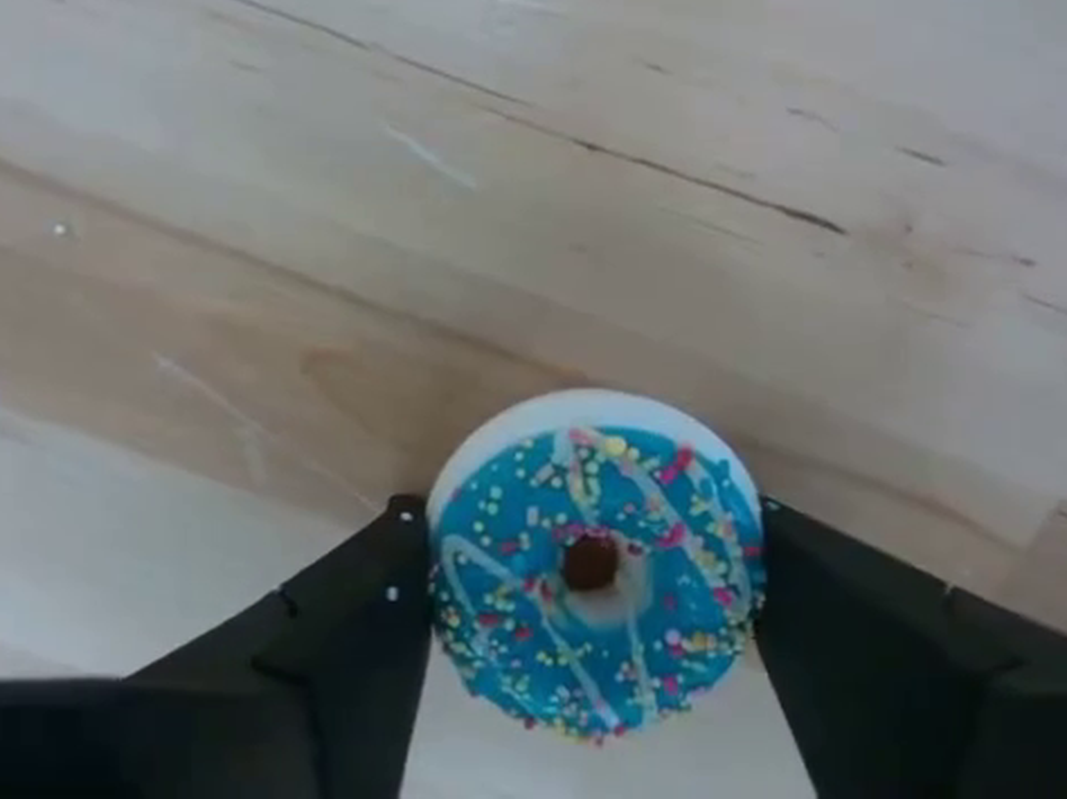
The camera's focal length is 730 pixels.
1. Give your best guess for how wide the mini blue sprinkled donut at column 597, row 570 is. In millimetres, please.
42
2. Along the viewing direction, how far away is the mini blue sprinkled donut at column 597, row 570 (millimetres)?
93
